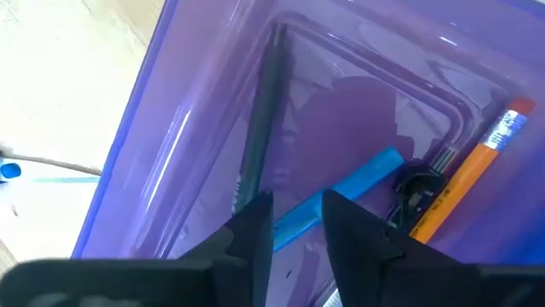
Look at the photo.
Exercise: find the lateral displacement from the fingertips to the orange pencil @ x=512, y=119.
Around 81 mm to the right.
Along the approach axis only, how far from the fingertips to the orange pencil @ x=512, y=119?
Close to 8 mm.
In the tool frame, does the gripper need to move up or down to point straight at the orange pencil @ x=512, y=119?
The gripper should go up.
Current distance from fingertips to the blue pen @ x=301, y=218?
Estimated at 11 mm.
